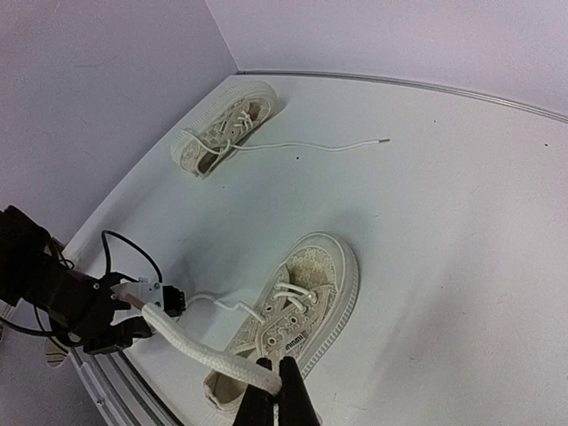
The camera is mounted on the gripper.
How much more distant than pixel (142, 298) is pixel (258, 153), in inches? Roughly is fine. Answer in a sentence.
The depth gap between pixel (142, 298) and the farther pixel (258, 153) is 10 inches.

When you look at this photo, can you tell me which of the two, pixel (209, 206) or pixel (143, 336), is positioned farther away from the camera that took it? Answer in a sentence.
When pixel (209, 206) and pixel (143, 336) are compared by camera distance, the farther is pixel (209, 206).

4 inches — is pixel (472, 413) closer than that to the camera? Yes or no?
No

